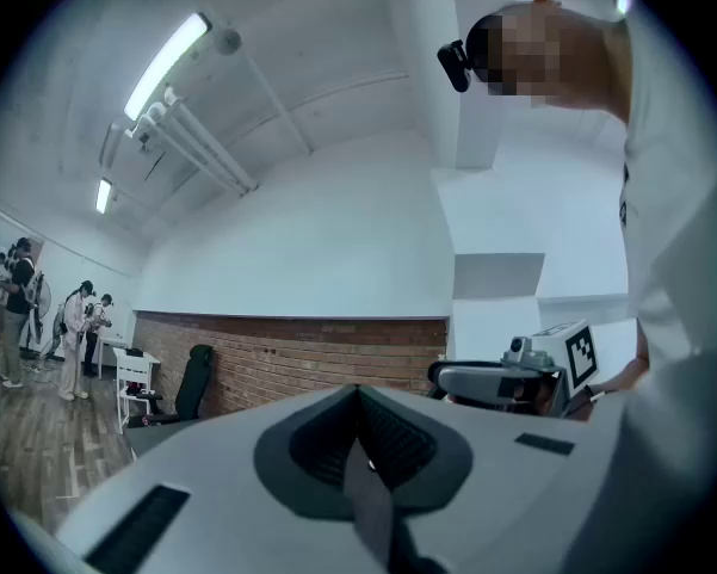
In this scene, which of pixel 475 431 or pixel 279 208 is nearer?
pixel 475 431

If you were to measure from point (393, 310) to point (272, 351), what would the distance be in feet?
2.830

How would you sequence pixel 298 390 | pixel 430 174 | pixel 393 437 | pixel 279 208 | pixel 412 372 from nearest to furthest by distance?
pixel 393 437 → pixel 412 372 → pixel 298 390 → pixel 430 174 → pixel 279 208

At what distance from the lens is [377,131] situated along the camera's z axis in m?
1.413

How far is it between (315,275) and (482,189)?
99.1cm

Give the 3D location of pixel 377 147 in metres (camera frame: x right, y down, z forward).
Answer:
(0.170, -1.201, 1.333)

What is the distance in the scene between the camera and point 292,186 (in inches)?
56.78

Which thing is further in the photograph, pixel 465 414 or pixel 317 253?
pixel 317 253

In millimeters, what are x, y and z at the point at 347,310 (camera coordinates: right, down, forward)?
(-55, 123, 912)

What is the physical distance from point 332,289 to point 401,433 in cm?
93.0

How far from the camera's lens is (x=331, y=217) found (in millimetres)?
1166

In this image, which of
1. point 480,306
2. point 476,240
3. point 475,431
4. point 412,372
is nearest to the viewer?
point 475,431

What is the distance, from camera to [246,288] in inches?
46.66

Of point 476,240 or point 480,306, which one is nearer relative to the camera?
point 476,240

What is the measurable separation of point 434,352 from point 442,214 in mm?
677

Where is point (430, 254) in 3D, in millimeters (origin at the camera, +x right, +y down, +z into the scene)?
(371, -169, 895)

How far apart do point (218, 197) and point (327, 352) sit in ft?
8.417

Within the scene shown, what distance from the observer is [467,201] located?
71.0 cm

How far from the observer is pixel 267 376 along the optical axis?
1061 mm

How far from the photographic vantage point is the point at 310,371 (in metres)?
0.997

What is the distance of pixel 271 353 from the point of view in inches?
43.71

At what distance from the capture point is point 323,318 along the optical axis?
3.166 ft

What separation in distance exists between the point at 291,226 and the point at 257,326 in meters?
0.793
